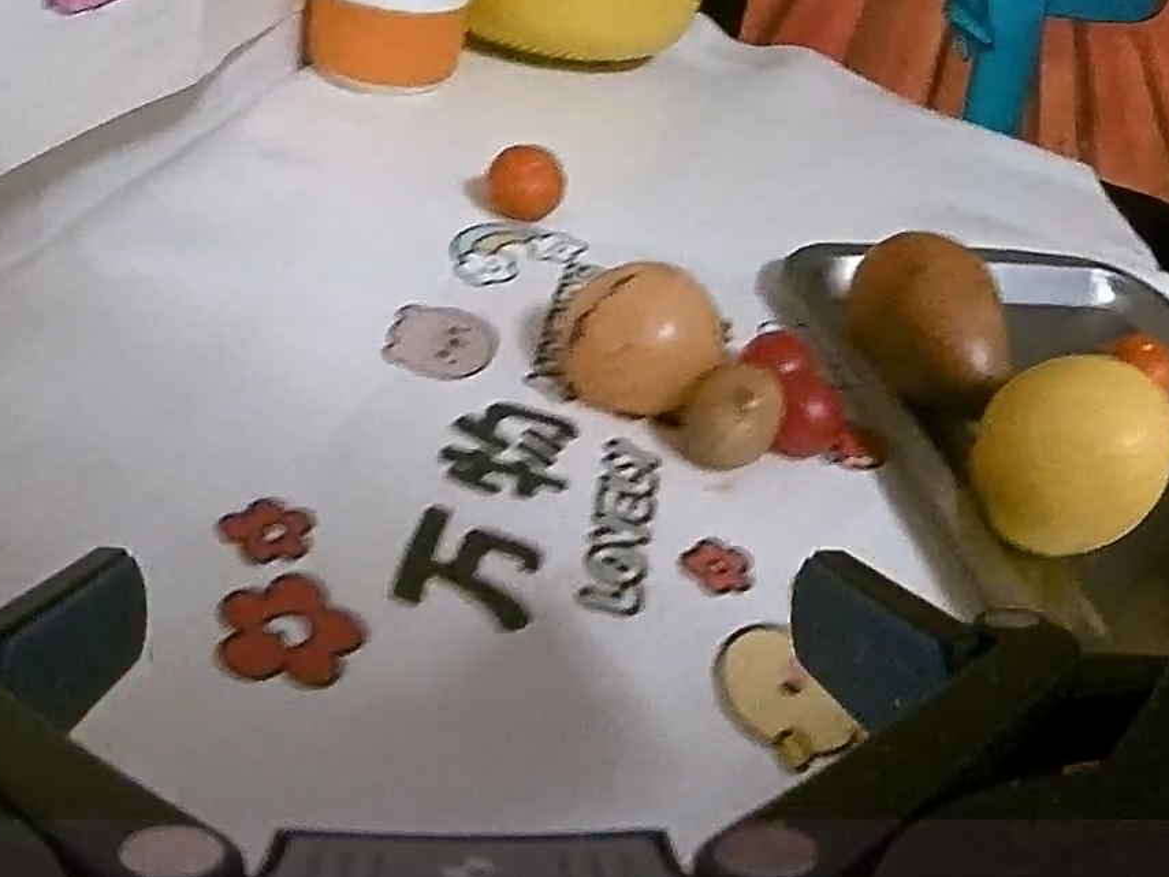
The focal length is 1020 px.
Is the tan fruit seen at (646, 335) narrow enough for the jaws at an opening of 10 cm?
Yes
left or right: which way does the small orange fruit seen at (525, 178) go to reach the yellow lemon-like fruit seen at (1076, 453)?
Right
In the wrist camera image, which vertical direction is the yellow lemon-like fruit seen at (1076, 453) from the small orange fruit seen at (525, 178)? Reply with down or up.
Down
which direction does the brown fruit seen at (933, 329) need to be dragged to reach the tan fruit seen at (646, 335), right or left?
Left
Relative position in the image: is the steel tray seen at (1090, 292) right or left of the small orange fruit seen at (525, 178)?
Right
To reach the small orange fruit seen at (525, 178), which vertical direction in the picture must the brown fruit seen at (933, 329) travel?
Up
